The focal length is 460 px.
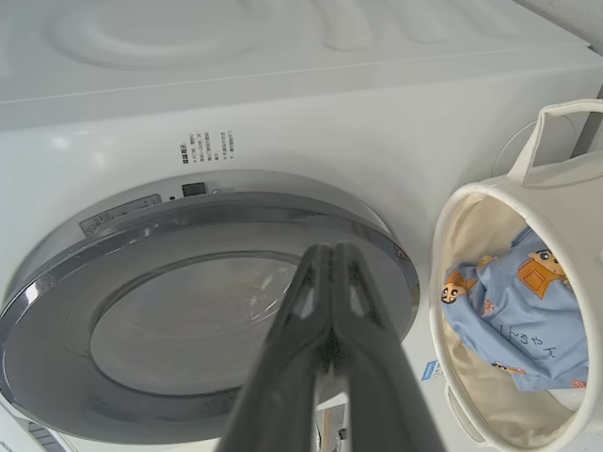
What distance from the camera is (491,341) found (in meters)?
0.463

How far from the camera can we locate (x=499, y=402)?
569mm

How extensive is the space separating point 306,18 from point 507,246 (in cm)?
37.5

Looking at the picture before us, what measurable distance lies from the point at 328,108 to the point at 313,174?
7.7 cm

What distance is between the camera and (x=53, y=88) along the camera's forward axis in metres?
0.421

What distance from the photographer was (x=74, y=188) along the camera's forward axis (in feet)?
1.457

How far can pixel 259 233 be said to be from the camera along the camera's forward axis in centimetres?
47.7

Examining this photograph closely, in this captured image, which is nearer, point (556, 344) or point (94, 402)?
point (556, 344)

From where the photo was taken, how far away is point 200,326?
2.159 feet

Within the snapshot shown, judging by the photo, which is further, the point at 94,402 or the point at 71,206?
the point at 94,402

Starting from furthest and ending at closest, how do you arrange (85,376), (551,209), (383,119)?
1. (85,376)
2. (383,119)
3. (551,209)

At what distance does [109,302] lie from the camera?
1.728 feet

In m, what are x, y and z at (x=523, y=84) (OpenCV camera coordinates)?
(0.239, -0.154, 0.485)

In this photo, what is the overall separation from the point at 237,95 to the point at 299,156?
3.52 inches

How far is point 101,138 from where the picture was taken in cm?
42.3

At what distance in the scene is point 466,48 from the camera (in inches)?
20.35

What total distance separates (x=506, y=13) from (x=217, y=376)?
67.6 cm

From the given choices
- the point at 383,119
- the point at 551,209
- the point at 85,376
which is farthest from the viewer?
the point at 85,376

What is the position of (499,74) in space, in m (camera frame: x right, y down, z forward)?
(0.209, -0.160, 0.475)

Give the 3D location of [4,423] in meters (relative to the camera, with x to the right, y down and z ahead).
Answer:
(-0.396, 0.264, 0.642)

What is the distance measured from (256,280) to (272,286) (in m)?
0.023

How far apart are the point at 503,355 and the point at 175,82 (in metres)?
0.411

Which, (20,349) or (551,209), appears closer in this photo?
(551,209)
